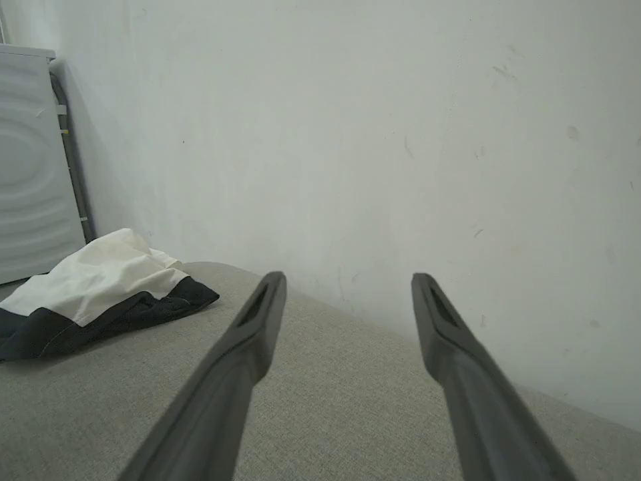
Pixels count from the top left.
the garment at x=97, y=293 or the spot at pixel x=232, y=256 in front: the garment at x=97, y=293
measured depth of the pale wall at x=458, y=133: 41.0 centimeters
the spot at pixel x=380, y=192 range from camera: 50.9 centimeters
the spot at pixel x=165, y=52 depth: 81.6 centimeters
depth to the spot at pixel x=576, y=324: 36.2 centimeters
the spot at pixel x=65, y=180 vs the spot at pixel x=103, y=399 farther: the spot at pixel x=65, y=180
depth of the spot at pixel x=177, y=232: 100.8 centimeters
